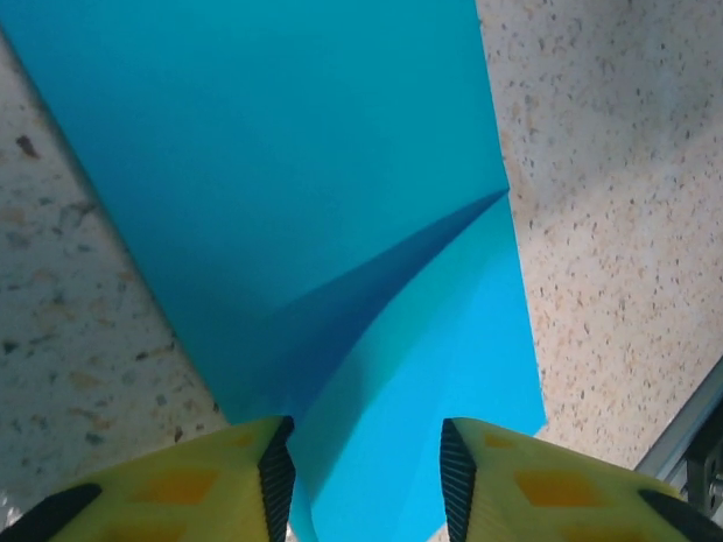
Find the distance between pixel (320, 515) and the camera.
approximately 12.0 centimeters
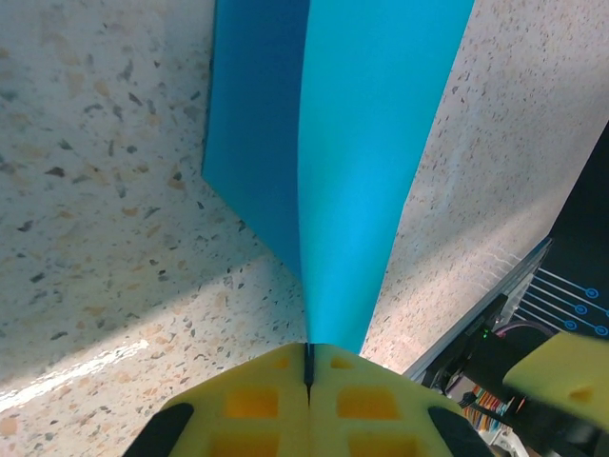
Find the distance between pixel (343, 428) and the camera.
approximately 5.7 centimeters
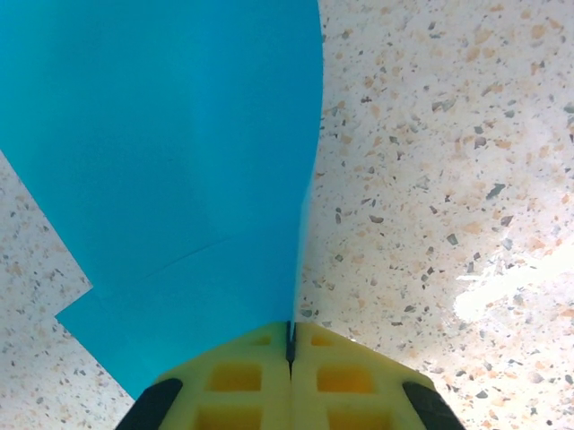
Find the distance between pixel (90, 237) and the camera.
approximately 13.3 centimeters
